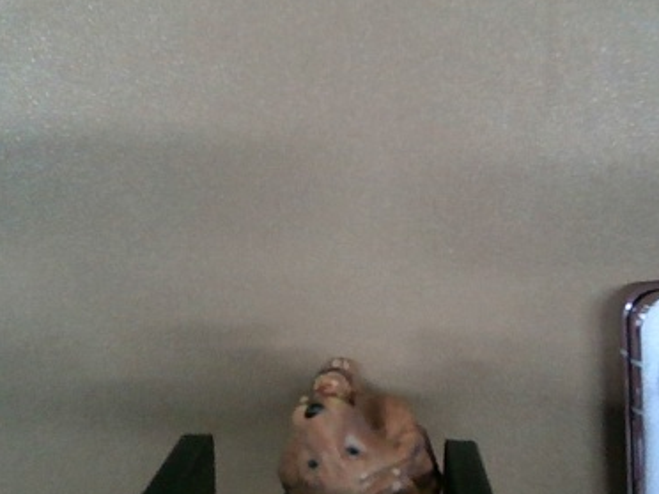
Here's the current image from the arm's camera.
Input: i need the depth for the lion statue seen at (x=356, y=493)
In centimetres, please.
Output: 12.7
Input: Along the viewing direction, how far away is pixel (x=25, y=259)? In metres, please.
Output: 0.193
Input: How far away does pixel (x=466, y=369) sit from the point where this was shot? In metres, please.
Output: 0.190
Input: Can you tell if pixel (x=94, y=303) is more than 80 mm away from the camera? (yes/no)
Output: yes
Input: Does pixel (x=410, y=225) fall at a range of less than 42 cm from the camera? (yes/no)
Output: yes
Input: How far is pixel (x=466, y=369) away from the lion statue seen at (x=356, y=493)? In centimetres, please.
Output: 7.2
